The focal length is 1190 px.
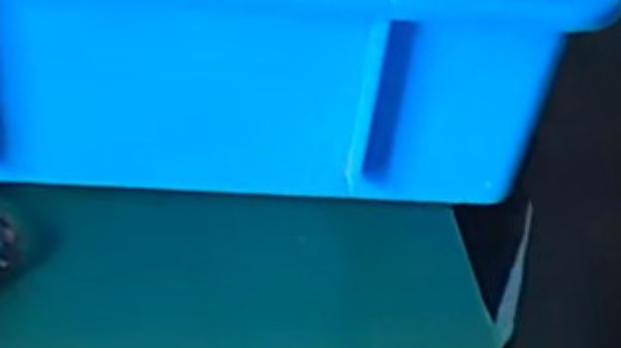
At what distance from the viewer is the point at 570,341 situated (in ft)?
2.424

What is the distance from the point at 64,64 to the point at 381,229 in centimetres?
12.4

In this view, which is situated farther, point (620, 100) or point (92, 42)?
point (620, 100)

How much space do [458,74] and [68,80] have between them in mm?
122

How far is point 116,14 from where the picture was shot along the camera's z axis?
1.157ft

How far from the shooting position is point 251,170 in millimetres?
407

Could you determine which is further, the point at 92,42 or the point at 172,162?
the point at 172,162

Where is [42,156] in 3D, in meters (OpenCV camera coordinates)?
(-0.089, -0.006, 0.399)

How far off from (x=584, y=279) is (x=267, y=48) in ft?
1.272

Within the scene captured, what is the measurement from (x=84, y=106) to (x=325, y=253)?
94mm

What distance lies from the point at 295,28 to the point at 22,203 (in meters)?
0.110

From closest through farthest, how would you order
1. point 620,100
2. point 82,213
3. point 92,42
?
point 92,42 → point 82,213 → point 620,100

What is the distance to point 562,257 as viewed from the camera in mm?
677

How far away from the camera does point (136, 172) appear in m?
0.406

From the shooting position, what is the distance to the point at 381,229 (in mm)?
419

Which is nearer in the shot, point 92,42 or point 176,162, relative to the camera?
point 92,42

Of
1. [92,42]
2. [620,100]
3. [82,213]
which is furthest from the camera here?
[620,100]

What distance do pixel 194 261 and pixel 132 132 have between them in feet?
0.155

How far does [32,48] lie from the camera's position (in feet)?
1.187

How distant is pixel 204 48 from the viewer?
14.42 inches

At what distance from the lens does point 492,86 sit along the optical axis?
383 mm

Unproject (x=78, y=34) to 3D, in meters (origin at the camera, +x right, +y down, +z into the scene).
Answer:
(-0.069, -0.041, 0.358)

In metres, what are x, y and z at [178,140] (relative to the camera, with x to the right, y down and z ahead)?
(-0.044, -0.011, 0.396)
